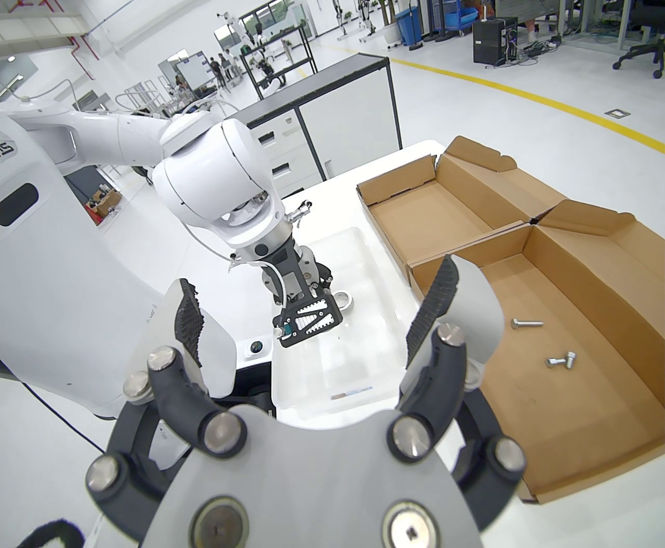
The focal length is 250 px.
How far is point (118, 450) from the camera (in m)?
0.06
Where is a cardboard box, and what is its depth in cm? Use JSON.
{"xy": [585, 271], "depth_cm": 31.6}
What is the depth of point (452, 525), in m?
0.04
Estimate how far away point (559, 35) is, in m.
2.64
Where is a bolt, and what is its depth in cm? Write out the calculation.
Position in the image: (516, 322)
Edges: (510, 323), (543, 323)
Size in pixels = 543 - 510 = 33 px
Actual size ≈ 4.6 cm
Distance = focal length * actual size / size in pixels = 250 * 4.6 / 33 = 34.8 cm
